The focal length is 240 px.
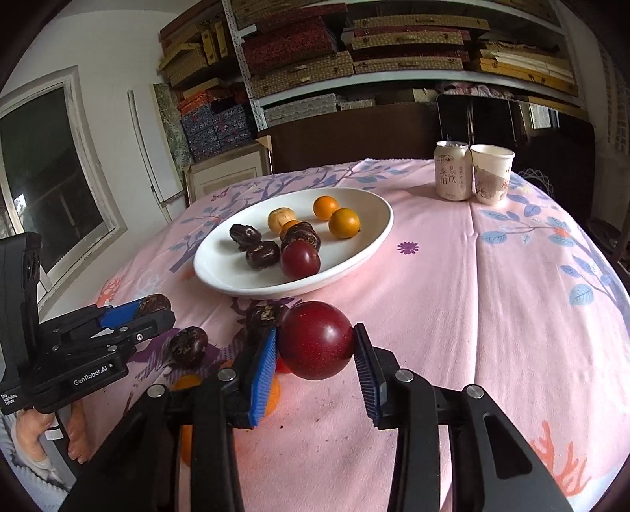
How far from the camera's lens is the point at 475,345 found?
0.147 meters

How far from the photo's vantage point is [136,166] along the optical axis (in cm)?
105.1

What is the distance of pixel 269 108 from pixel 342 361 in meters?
1.375

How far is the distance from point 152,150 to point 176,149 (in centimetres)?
20.0

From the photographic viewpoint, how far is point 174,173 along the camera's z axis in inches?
52.18

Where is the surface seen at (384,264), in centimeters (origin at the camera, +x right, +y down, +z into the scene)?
(7.1, -0.4, 25.1)

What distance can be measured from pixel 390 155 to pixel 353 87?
439 mm

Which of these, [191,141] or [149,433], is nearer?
[149,433]

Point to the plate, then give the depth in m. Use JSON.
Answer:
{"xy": [354, 260], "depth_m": 0.206}

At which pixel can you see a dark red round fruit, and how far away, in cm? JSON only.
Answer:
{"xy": [315, 345], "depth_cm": 10.7}

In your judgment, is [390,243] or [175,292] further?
[175,292]

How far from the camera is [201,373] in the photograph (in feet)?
0.607

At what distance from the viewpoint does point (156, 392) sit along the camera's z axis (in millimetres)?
63

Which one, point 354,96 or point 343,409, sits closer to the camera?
point 343,409

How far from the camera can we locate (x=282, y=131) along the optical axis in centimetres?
112.8

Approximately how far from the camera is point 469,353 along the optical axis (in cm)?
14.4

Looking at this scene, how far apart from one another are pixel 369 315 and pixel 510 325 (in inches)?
4.91

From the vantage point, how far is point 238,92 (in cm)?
120.9

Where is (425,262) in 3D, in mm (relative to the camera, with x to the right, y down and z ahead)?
(114, -6, 237)
